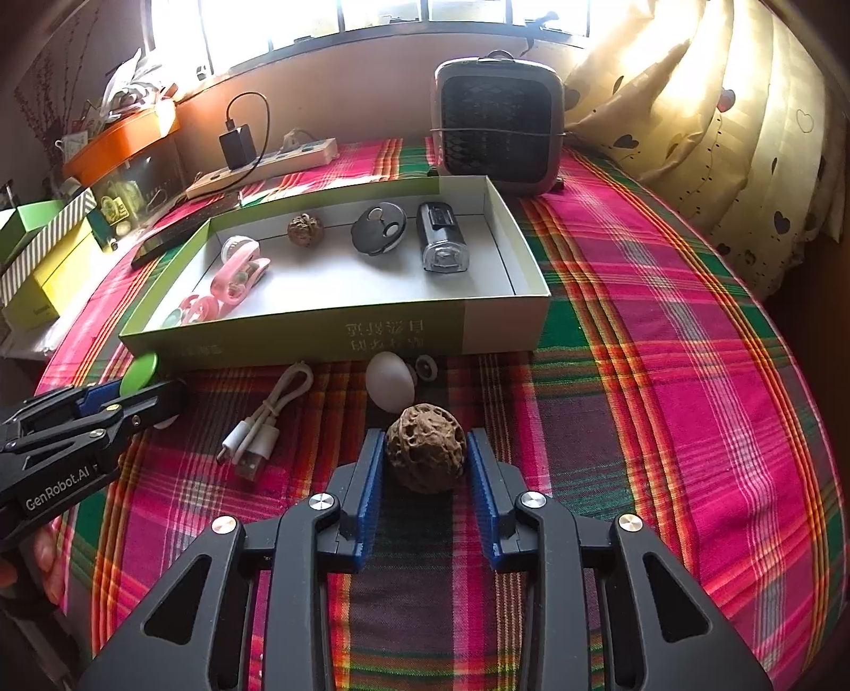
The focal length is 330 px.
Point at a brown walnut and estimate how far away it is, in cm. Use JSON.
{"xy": [425, 455], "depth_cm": 10.1}
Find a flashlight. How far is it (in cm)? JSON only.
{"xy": [441, 238], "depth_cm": 18.5}
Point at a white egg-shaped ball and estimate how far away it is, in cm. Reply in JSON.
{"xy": [391, 379], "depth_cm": 12.5}
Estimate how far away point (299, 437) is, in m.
0.135
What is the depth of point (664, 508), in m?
0.099
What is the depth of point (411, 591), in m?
0.093
